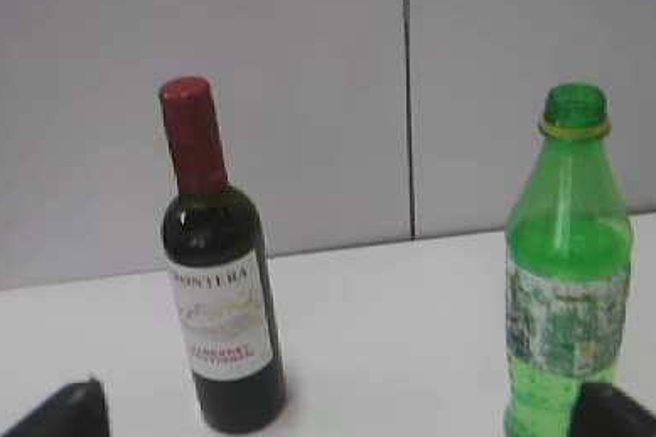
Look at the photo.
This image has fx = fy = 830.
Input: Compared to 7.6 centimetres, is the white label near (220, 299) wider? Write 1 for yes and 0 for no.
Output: 0
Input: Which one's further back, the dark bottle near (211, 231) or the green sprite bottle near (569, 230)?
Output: The dark bottle.
